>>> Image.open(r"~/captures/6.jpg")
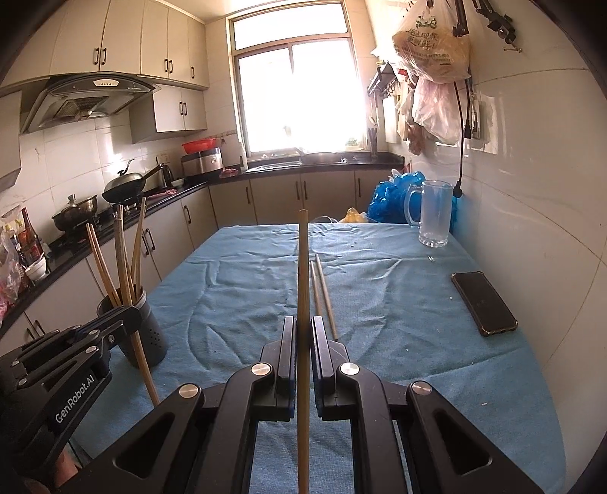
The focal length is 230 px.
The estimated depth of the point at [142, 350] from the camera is 14.4 centimeters.
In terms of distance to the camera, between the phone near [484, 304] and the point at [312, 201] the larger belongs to the point at [312, 201].
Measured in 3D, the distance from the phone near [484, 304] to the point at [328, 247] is 36.1 centimeters.
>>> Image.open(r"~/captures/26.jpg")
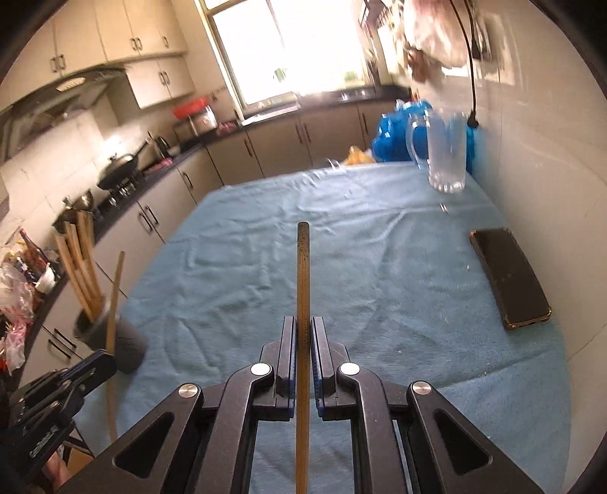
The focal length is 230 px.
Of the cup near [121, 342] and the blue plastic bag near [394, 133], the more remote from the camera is the blue plastic bag.
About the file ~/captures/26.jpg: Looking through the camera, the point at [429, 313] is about 22.3 centimeters away.
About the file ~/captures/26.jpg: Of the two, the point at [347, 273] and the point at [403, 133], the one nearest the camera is the point at [347, 273].
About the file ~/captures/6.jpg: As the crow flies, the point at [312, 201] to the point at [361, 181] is 36.7 centimeters.
